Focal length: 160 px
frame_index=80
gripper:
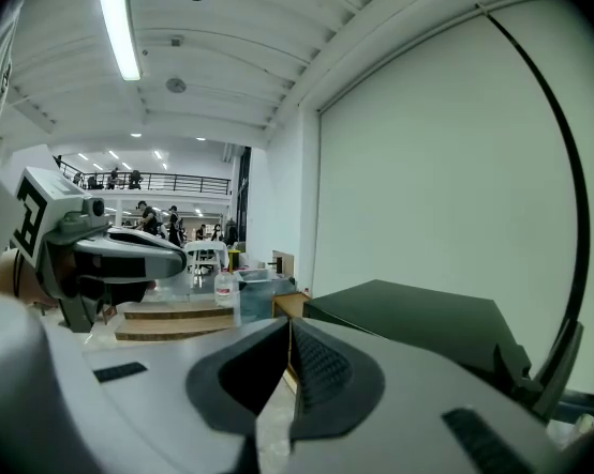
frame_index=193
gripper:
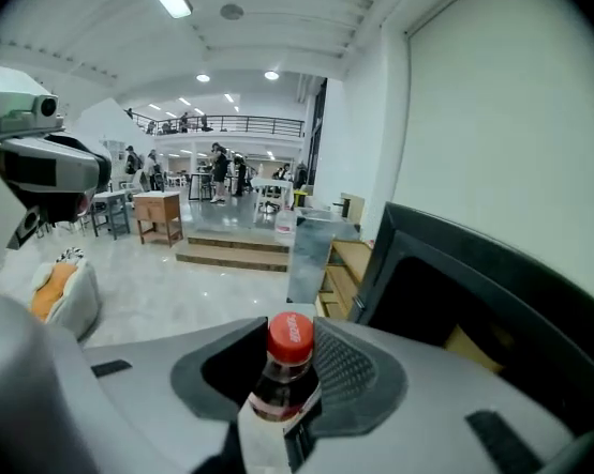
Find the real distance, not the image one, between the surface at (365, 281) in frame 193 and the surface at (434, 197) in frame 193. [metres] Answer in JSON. {"answer_m": 1.01}
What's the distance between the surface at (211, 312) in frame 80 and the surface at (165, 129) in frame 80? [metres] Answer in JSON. {"answer_m": 2.76}
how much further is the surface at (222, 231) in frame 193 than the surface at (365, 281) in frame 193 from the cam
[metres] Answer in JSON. {"answer_m": 2.34}
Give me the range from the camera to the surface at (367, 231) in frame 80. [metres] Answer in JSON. {"answer_m": 1.10}
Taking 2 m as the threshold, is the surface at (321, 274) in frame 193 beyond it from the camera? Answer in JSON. {"answer": false}
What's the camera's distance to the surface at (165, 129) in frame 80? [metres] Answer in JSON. {"answer_m": 1.72}
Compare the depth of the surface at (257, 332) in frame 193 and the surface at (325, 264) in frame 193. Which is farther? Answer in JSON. {"answer": "surface at (325, 264) in frame 193"}
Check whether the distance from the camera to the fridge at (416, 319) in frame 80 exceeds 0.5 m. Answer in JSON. {"answer": false}
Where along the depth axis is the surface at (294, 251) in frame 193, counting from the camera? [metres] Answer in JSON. {"answer_m": 1.30}
